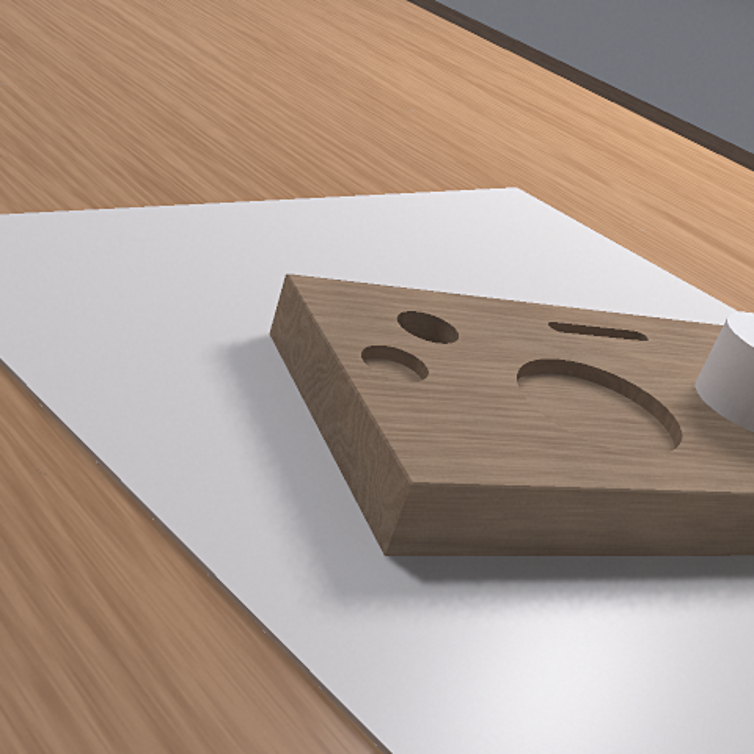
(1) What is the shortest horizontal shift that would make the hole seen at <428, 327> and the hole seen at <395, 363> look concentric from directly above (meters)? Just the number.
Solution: 0.029
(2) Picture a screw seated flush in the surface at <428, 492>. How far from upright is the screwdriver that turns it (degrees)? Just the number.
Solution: 87
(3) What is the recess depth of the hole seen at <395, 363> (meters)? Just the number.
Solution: 0.004
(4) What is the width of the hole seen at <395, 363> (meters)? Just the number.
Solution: 0.018
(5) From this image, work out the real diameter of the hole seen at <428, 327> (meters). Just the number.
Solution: 0.018
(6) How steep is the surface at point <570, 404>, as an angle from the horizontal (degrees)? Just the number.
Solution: 0
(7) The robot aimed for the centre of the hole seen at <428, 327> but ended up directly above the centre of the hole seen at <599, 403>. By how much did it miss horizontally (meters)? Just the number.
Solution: 0.050
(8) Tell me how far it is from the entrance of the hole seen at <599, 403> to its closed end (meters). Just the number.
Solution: 0.005
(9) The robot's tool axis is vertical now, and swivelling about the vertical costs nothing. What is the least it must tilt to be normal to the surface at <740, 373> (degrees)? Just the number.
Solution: 90
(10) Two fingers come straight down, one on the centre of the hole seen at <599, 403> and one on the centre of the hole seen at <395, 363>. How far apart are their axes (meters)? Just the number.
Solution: 0.057
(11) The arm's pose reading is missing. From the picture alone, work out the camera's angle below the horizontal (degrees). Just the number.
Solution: 27
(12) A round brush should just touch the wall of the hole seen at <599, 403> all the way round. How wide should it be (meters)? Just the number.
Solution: 0.046
